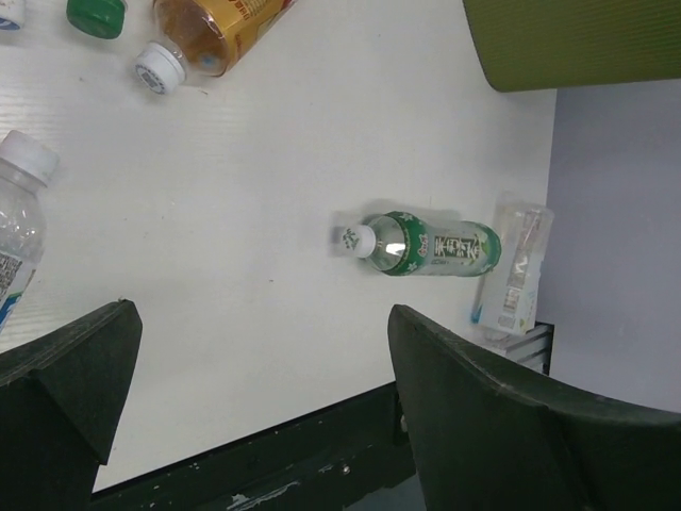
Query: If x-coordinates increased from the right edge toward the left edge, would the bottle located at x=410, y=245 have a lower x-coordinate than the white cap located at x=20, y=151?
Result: yes
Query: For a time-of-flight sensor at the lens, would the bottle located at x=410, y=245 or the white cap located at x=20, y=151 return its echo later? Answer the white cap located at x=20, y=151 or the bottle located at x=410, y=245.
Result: the bottle
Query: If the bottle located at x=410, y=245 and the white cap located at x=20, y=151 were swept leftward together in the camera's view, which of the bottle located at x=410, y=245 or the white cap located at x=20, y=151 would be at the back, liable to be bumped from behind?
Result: the bottle
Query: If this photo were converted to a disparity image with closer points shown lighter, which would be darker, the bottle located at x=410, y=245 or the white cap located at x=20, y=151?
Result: the bottle
